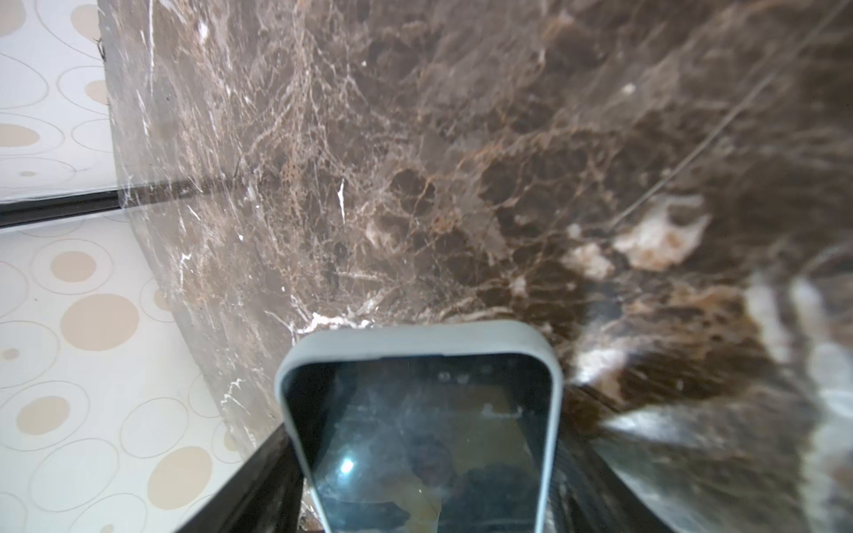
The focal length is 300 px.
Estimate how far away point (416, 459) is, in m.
0.09
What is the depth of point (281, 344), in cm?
23.9
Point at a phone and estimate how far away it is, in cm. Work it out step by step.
Location: (422, 411)
Edges: (284, 426), (557, 426)
Apparent size = 557 − 284 = 273 px
True size ≈ 7.4 cm
Distance from the camera = focal length × true size ÷ apparent size = 300 × 7.4 ÷ 273 = 8.1 cm
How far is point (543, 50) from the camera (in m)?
0.07
